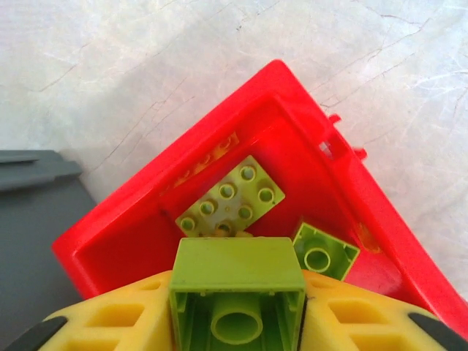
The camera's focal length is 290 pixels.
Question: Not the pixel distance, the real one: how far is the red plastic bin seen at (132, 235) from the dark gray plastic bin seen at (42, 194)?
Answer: about 2.4in

